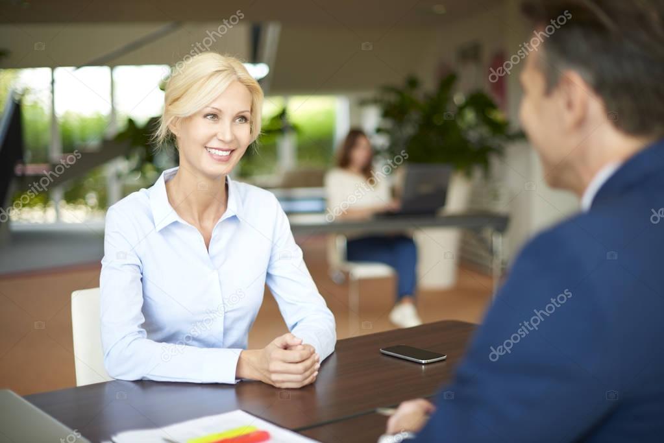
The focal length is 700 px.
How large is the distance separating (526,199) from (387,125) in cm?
267

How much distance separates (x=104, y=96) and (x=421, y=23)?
12.6ft

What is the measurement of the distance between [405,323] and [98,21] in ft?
13.8

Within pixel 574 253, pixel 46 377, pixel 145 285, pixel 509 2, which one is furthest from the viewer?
pixel 509 2

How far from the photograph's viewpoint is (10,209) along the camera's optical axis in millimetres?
7383

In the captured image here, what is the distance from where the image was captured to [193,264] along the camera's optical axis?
172cm

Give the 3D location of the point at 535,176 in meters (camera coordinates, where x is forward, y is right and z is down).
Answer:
(6.26, 1.83, -0.40)

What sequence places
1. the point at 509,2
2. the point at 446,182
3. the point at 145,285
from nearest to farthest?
1. the point at 145,285
2. the point at 446,182
3. the point at 509,2

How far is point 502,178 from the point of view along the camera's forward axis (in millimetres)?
7000

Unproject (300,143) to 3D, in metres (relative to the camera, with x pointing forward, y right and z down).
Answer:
(12.78, -0.57, -1.44)

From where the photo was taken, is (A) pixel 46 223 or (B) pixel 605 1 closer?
(B) pixel 605 1

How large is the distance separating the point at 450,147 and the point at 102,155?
149 inches

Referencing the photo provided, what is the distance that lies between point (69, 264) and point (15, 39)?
8.27ft

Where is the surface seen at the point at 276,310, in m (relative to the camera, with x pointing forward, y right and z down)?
(5.42, -0.43, 0.69)

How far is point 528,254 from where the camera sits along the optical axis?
68cm

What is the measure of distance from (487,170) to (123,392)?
17.6ft

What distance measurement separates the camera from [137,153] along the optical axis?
6070 mm

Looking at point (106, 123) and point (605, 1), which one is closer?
point (605, 1)

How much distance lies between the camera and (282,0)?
6.37 metres

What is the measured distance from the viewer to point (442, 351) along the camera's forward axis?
5.27ft

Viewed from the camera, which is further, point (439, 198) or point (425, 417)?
point (439, 198)

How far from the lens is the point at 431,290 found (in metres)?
6.30

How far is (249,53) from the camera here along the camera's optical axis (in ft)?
28.1
